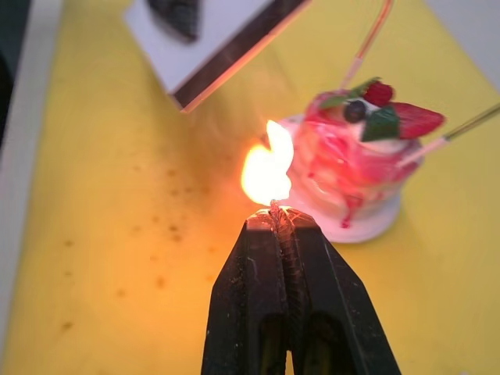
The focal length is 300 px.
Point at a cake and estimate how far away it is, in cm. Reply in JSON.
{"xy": [353, 136], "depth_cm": 19.6}
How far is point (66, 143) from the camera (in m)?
0.242
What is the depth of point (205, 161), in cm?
25.7
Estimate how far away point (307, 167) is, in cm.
22.3
